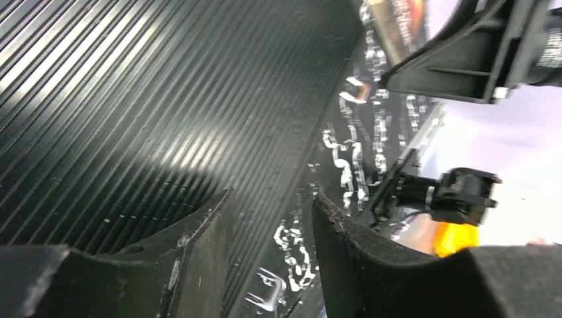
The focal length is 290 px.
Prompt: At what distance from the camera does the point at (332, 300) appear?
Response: 9.7 centimeters

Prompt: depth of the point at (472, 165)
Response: 72.5 centimeters

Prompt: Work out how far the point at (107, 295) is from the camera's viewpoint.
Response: 4.5 centimeters

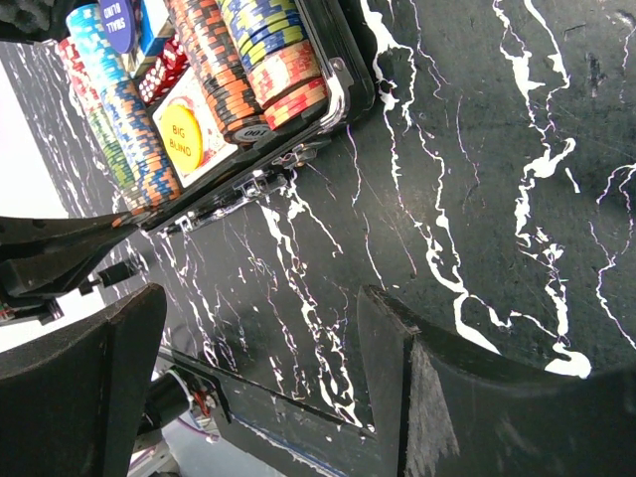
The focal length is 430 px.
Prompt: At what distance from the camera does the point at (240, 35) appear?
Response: 20.9 centimeters

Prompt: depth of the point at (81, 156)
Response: 56.5 centimeters

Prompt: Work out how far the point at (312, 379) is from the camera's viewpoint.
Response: 37.8 centimeters

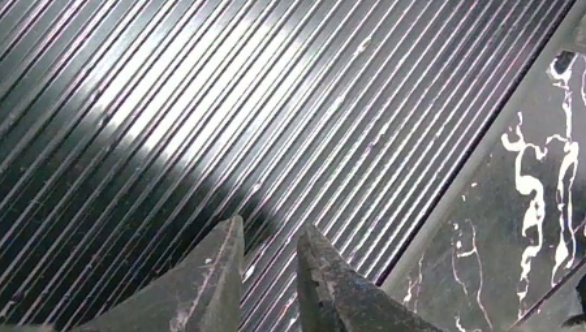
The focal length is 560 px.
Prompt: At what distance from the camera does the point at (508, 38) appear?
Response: 18.9 centimeters

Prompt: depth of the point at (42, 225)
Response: 12.0 centimeters

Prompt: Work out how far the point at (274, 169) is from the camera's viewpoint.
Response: 15.0 centimeters

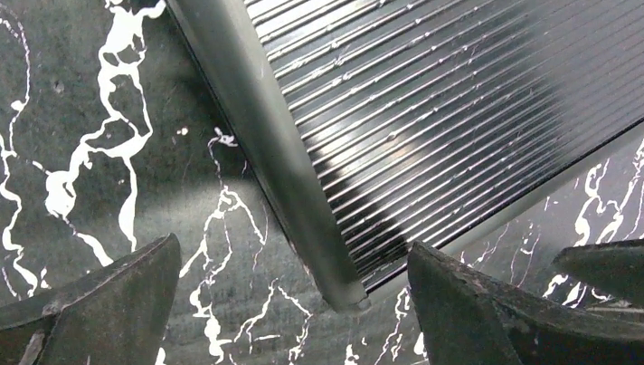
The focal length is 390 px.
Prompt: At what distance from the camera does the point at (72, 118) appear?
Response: 14.8 centimeters

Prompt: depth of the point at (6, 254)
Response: 15.6 centimeters

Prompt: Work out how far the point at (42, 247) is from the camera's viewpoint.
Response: 16.1 centimeters

